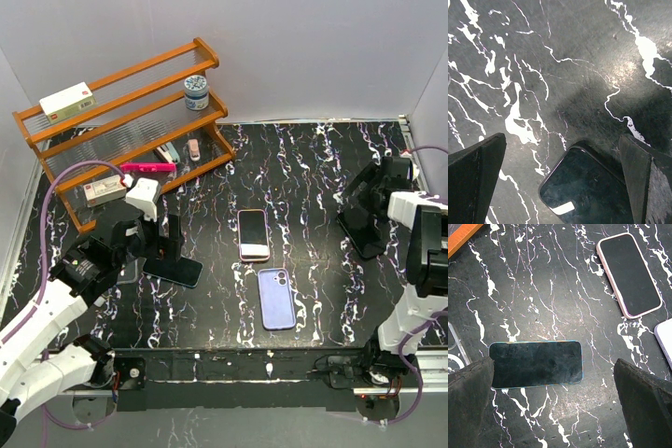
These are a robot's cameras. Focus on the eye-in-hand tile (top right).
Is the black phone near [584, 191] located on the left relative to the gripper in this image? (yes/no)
no
